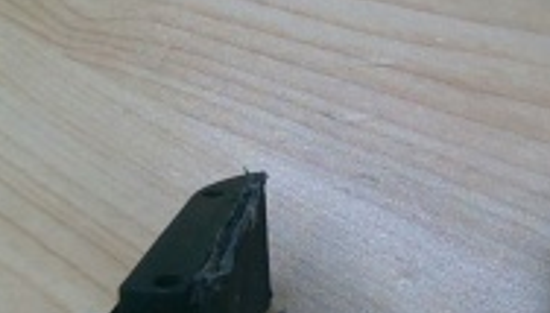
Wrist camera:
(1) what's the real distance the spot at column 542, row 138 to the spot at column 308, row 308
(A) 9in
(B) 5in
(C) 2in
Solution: (C)
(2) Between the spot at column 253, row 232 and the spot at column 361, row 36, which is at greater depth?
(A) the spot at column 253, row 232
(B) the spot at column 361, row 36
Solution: (B)
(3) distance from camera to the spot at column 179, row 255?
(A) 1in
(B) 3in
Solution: (B)
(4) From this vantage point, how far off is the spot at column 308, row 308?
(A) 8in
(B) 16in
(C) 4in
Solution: (C)
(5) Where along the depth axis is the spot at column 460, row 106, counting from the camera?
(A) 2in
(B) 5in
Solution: (B)
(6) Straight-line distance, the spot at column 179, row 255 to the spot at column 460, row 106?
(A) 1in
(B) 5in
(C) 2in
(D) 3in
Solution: (D)
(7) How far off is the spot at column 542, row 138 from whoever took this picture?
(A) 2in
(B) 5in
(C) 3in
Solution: (B)
